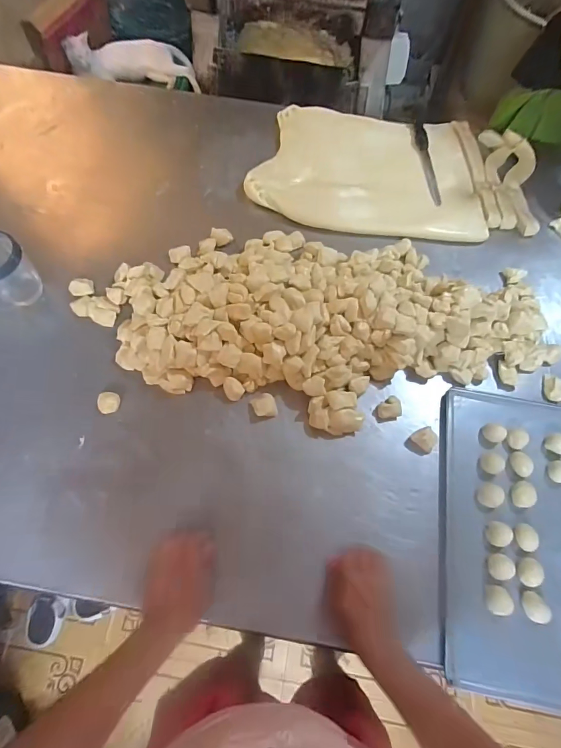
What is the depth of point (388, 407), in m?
0.669
